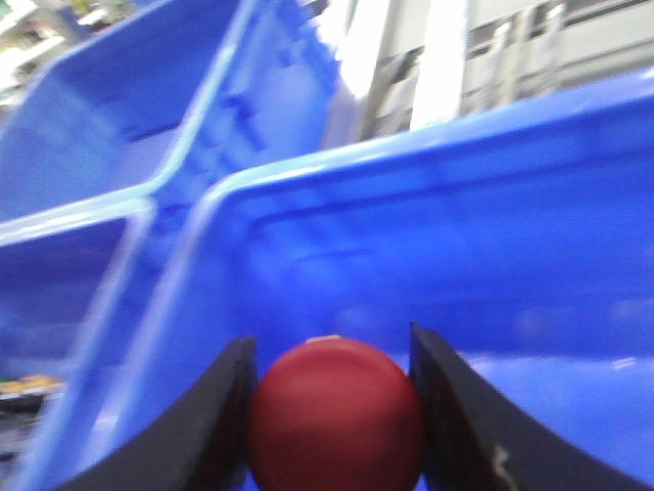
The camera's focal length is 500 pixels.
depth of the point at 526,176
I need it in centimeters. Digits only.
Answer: 24.9
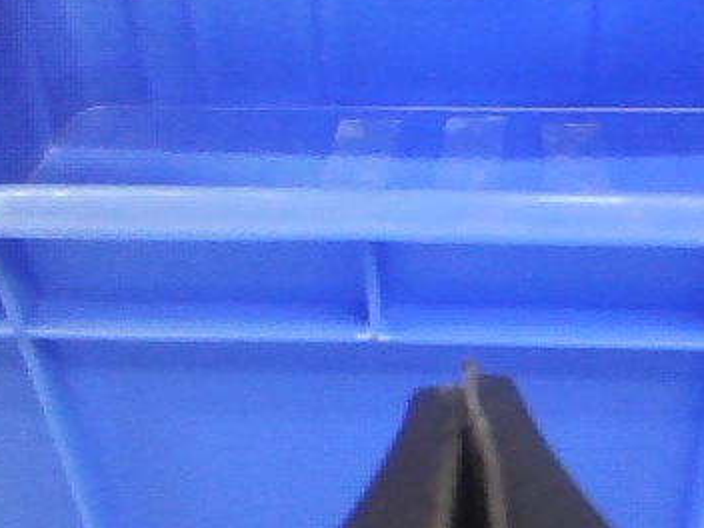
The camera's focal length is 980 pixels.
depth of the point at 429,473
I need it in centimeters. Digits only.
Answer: 9.2
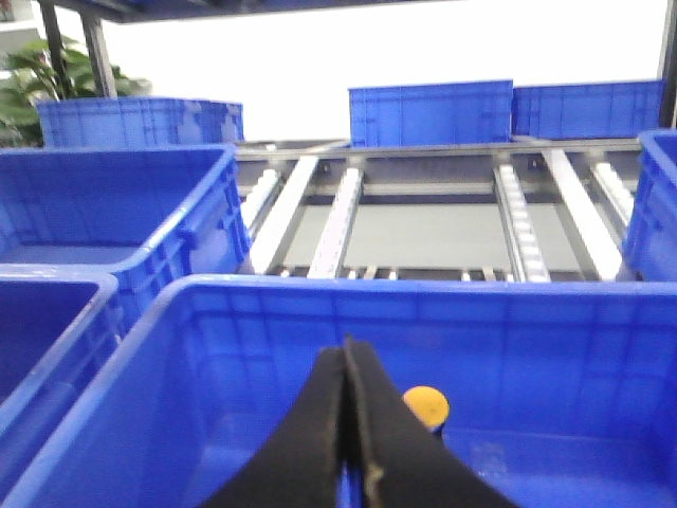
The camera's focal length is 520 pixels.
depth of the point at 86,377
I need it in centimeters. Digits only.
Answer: 41.6
